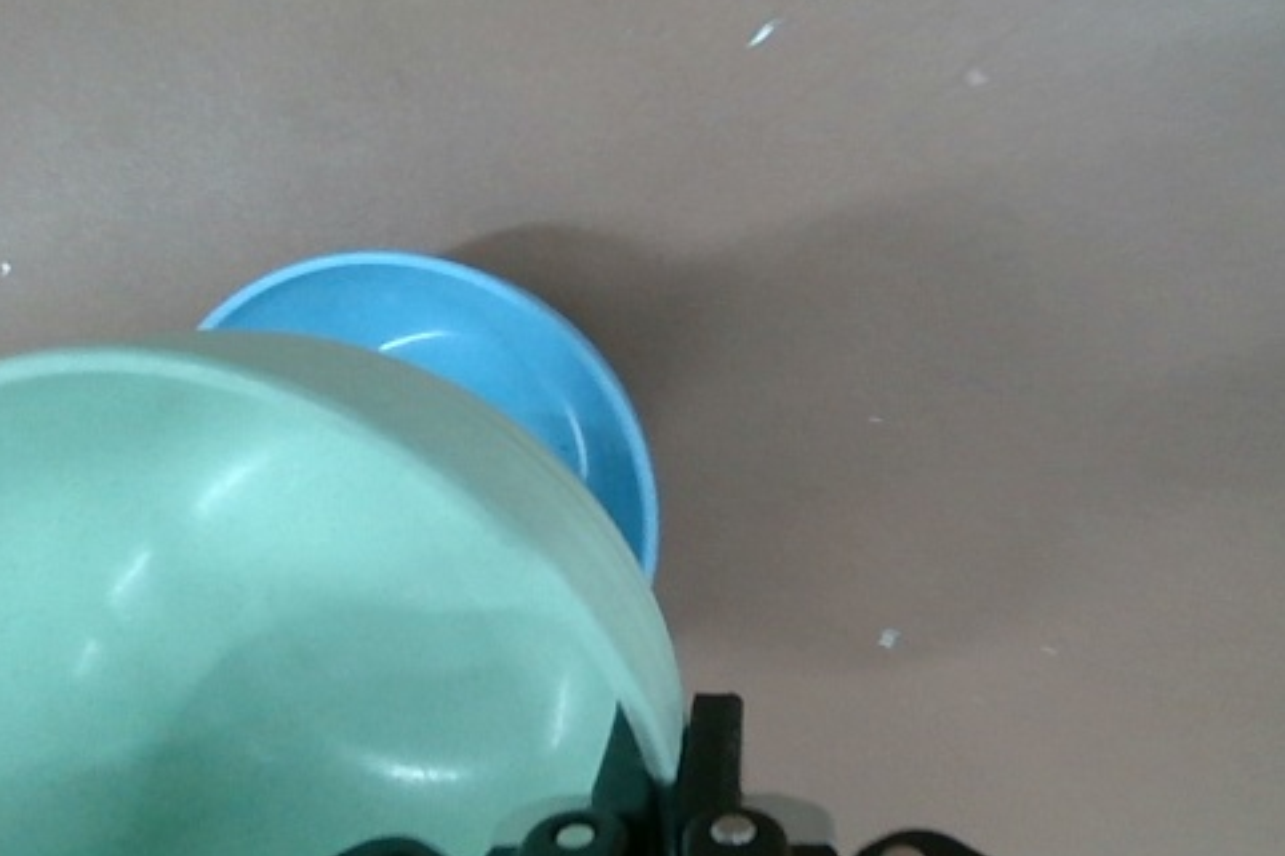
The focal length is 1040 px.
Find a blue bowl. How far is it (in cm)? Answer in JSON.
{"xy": [515, 385], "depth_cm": 28.6}
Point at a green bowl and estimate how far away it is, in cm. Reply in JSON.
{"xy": [238, 641], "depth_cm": 17.7}
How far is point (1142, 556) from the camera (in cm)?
30.5
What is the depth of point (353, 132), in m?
0.291
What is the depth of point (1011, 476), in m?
0.302
